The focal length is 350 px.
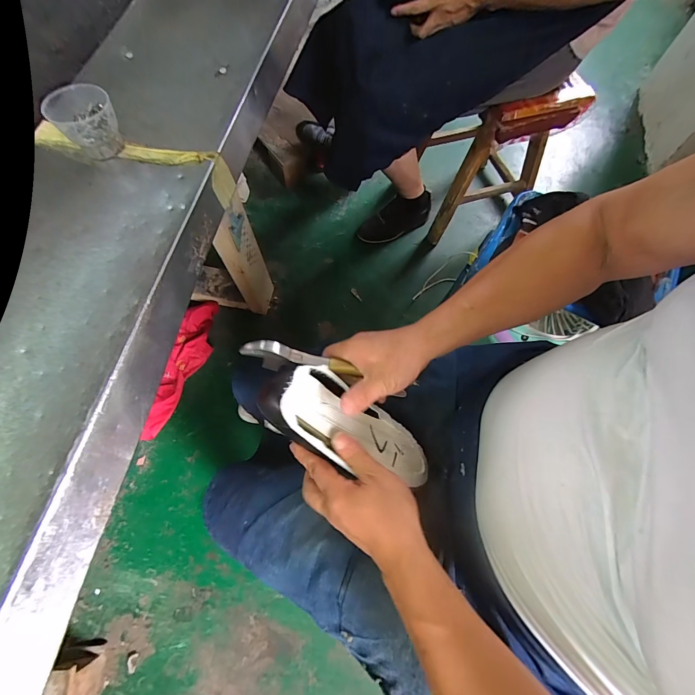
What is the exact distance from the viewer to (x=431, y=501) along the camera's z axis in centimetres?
41.5

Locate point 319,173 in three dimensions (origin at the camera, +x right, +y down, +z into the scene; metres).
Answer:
(-0.101, -0.629, 1.246)

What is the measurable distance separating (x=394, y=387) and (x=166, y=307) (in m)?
0.247

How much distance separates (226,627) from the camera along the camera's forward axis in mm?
826

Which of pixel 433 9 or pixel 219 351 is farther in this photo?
pixel 219 351

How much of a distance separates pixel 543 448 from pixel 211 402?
967 millimetres

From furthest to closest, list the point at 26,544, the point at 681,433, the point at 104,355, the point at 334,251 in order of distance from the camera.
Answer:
the point at 334,251
the point at 104,355
the point at 26,544
the point at 681,433

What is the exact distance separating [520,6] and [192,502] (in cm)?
130.0

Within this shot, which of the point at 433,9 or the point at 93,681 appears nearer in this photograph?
the point at 433,9

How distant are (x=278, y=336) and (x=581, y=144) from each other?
1.489 metres

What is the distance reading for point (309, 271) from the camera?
114.1 centimetres

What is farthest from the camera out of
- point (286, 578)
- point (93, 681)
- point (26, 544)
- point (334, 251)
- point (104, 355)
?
point (334, 251)

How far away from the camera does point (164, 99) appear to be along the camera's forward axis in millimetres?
442

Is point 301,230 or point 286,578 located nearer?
point 286,578

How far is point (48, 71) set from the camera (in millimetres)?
528

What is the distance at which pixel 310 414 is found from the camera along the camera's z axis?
13.64 inches

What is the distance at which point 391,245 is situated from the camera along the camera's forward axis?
1188mm

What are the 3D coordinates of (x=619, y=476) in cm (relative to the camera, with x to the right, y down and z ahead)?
(18.0, 8.6, 22.8)

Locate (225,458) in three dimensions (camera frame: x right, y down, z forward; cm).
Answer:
(-34.4, 31.1, 99.1)

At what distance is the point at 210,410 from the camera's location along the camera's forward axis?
3.451ft

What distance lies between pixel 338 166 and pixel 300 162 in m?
0.323

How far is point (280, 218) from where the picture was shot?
1.209m

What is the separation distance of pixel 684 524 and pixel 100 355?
443mm
